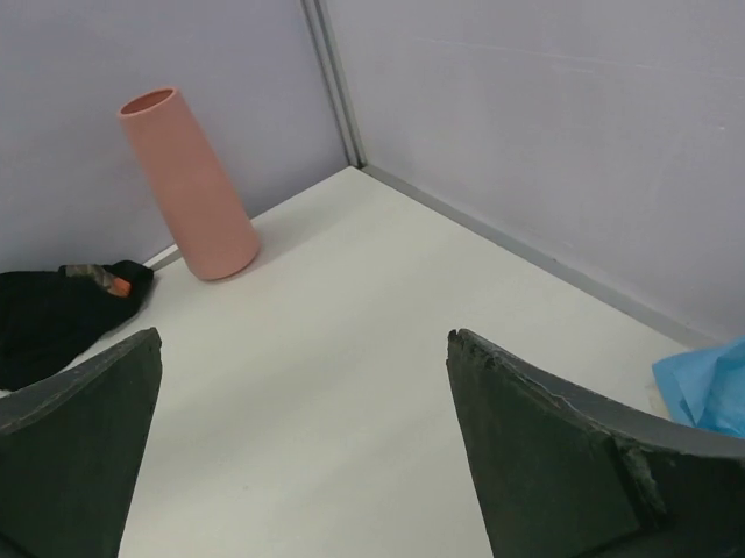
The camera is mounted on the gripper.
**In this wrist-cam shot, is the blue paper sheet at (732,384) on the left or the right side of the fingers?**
The blue paper sheet at (732,384)? right.

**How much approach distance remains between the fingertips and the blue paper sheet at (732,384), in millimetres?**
Approx. 96 mm.

